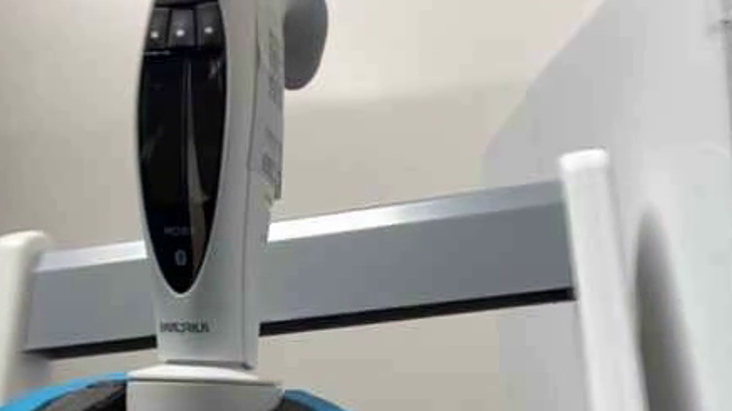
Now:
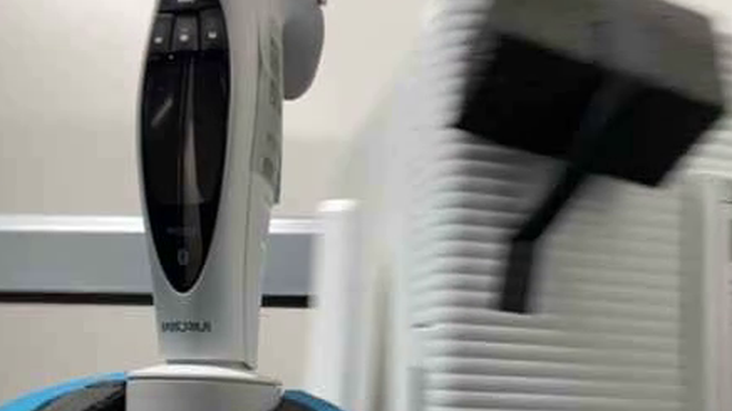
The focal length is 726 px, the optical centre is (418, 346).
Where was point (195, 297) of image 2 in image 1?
moved
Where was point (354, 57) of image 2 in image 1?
[456, 0]
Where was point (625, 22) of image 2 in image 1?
out of view
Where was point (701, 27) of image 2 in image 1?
out of view
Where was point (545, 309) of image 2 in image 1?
out of view
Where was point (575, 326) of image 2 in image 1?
out of view
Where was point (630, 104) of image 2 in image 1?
out of view
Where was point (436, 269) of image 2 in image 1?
out of view
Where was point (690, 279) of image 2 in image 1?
out of view
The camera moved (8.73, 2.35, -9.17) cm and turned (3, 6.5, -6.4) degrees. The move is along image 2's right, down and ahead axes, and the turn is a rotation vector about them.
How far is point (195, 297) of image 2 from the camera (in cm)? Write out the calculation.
Match in image 1: it moved, so can't triangulate
Depth ≈ 12.2 cm
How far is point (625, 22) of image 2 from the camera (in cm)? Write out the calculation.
Match in image 1: out of view, so can't triangulate
Depth ≈ 28.6 cm
